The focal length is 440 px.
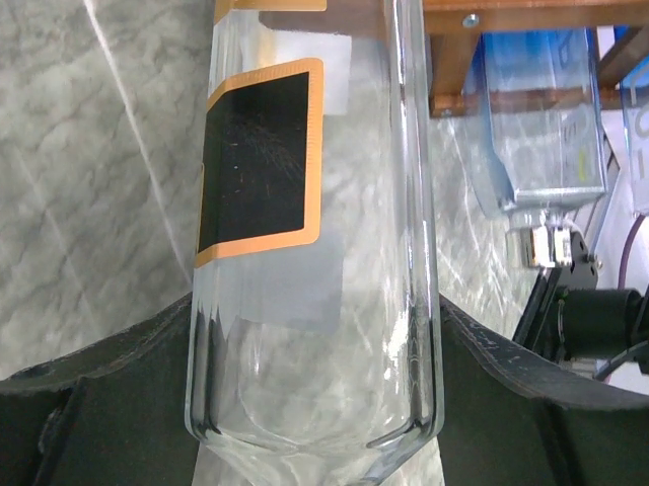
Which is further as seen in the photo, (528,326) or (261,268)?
(528,326)

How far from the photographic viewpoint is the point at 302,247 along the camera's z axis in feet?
0.37

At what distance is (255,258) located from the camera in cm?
11.2

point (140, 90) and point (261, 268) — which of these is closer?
point (261, 268)

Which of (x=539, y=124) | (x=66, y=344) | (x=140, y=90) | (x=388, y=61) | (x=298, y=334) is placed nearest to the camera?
(x=298, y=334)

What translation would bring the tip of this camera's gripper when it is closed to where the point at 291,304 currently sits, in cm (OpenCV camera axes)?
(-0.8, -0.3, -4.1)

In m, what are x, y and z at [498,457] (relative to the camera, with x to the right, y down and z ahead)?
(0.029, 0.036, 0.072)

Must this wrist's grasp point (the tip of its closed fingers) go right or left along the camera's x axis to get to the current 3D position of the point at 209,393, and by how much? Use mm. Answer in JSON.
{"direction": "left", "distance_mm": 28}

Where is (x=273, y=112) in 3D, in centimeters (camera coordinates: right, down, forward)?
(-1.4, -3.7, 12.4)

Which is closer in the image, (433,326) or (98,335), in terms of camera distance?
(433,326)

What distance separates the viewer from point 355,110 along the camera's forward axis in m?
0.12

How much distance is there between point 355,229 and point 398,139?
0.03 metres

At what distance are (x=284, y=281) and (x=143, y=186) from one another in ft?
0.34

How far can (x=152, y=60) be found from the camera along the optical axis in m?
0.19

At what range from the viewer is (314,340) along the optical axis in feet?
0.35

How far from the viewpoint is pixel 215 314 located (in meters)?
0.11

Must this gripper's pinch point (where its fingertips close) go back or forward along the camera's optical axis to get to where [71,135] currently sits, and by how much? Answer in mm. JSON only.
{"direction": "forward", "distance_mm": 20}

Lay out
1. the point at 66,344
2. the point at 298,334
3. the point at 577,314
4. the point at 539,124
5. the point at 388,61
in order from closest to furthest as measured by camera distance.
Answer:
the point at 298,334, the point at 388,61, the point at 66,344, the point at 539,124, the point at 577,314

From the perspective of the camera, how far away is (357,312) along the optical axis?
10.8cm

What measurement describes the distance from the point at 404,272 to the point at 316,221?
2.6cm

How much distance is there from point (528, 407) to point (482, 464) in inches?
1.05

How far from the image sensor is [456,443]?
0.10 meters

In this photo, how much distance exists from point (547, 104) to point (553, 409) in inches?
9.00

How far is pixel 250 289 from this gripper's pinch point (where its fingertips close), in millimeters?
44

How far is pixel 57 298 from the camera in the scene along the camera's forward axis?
0.525 feet

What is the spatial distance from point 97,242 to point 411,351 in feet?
0.42

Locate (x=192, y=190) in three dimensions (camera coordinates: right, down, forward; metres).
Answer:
(-0.058, -0.023, 0.196)
